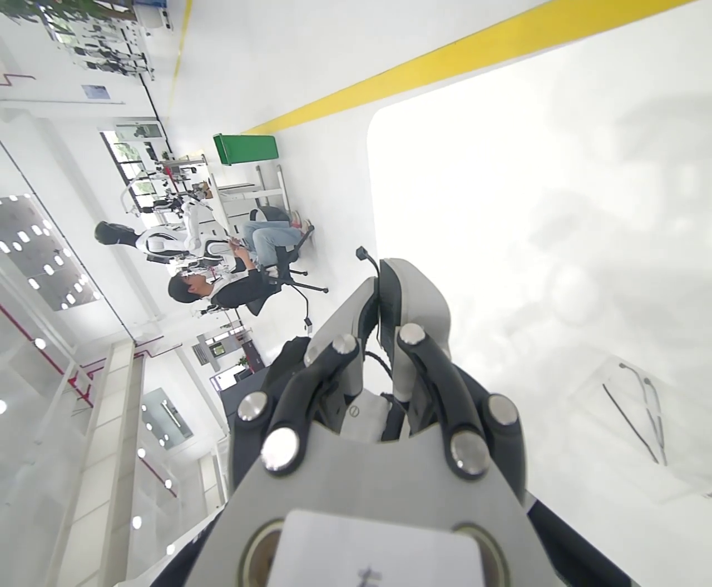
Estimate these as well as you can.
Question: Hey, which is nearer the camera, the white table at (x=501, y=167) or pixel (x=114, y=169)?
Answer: the white table at (x=501, y=167)

